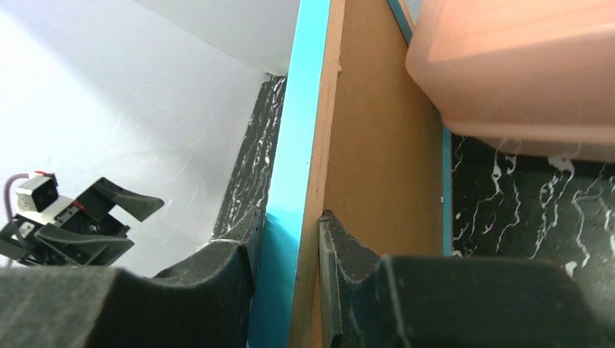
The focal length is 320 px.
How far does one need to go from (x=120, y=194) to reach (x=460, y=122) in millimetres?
525

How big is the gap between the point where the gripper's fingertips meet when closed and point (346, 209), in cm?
2.9

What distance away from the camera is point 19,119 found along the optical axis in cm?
66.1

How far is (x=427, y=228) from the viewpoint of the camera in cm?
29.1

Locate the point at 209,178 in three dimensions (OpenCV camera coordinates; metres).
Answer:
(-0.288, 0.004, 0.923)

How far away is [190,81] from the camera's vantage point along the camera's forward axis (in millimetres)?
854

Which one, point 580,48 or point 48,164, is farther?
point 48,164

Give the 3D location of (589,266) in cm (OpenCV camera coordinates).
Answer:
(25.6, 8.1, 28.3)

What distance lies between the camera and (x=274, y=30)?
26.86 inches

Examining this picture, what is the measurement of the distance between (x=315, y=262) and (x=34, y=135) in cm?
82.8

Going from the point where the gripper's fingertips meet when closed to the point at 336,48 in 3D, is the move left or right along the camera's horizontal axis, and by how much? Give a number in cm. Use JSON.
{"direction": "right", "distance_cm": 2.1}

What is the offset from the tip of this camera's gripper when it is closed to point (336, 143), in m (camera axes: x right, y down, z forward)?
(0.022, -0.034, 0.005)

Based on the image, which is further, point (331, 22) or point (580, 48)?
point (580, 48)

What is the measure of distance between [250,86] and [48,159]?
21.13 inches

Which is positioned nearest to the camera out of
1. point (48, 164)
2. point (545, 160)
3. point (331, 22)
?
point (331, 22)

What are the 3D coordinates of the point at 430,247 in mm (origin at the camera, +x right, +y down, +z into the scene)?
(115, 66, 294)

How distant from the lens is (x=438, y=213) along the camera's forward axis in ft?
1.09

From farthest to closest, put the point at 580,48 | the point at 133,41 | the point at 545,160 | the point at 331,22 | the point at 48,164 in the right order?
the point at 133,41 > the point at 48,164 > the point at 545,160 > the point at 580,48 > the point at 331,22

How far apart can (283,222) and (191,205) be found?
2.779ft

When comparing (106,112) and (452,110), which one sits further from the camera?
(106,112)

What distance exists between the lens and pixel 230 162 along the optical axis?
0.95 metres

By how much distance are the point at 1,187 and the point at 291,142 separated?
0.83 m

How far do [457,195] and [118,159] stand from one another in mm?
769

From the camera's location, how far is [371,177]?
0.629 feet

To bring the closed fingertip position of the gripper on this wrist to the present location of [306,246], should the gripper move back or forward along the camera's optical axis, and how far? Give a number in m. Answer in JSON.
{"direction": "back", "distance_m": 0.030}

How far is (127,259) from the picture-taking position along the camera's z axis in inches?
32.38

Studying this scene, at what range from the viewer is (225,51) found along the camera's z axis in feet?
2.89
